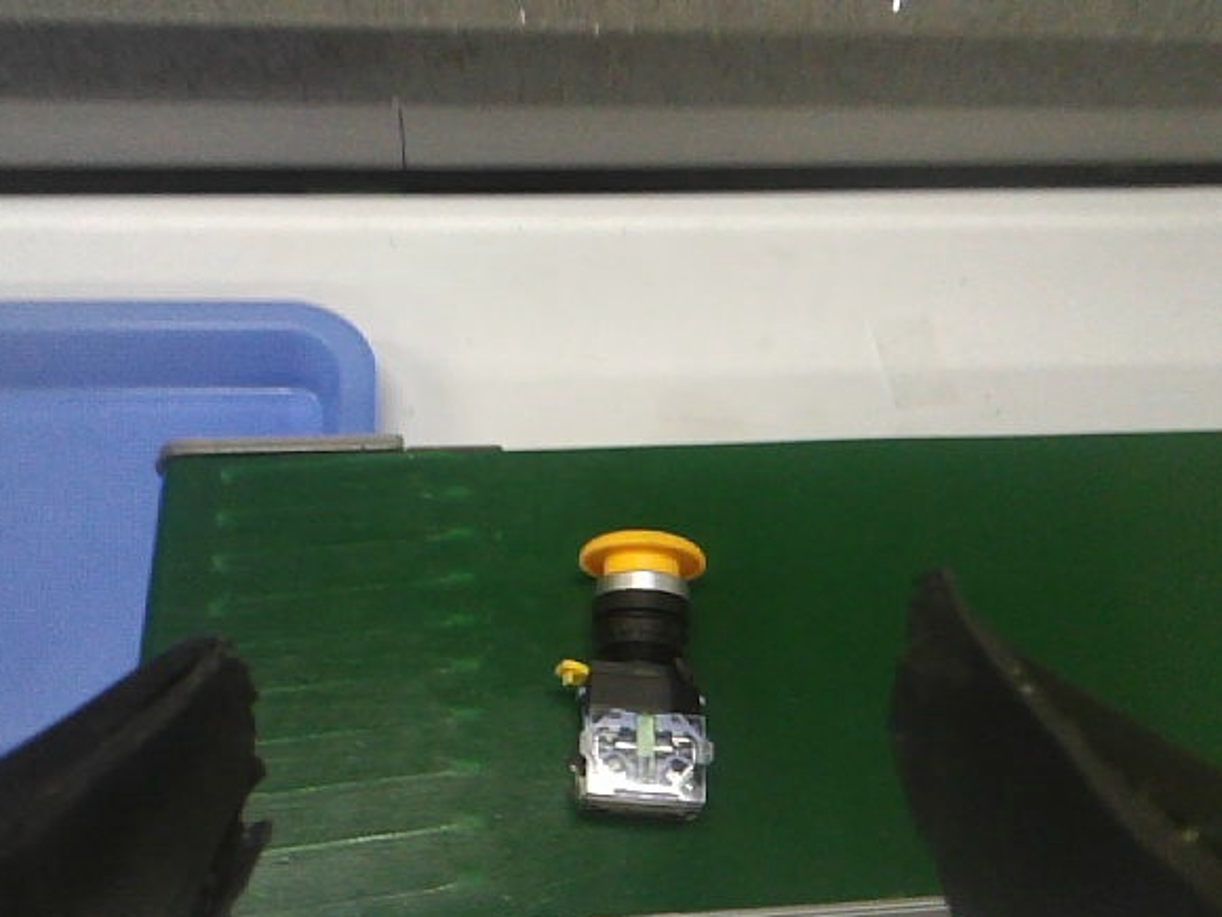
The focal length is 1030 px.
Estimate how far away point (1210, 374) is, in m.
0.468
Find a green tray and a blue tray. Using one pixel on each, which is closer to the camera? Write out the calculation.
Green tray: at (399, 595), depth ≈ 31.9 cm
Blue tray: at (38, 405), depth ≈ 41.2 cm
Depths: 31.9 < 41.2
Answer: green tray
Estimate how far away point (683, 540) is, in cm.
30.7
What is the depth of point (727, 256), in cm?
48.3
